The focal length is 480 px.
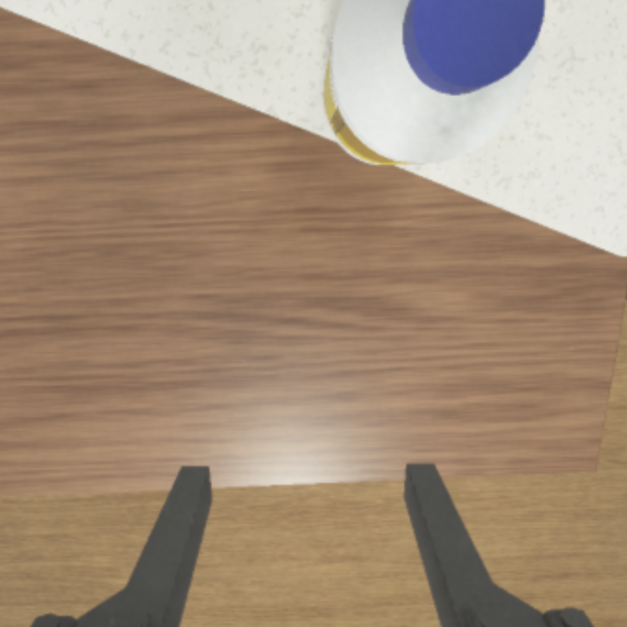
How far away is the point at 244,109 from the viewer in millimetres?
239

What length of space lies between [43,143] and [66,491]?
208 mm

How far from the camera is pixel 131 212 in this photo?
0.827ft

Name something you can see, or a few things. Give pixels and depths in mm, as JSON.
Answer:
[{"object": "bottle", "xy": [442, 43], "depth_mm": 115}]

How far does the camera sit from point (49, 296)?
0.264 m

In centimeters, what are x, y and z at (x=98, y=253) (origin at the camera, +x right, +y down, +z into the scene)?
(-11.5, -3.1, 25.8)

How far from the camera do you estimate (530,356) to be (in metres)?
0.278

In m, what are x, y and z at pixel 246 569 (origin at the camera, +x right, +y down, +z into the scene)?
(-0.183, 0.704, 1.277)

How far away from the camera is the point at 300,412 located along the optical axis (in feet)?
0.938

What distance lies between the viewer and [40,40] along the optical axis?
0.230 m

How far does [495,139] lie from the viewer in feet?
0.802

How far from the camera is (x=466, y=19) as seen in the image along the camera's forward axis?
0.114 meters
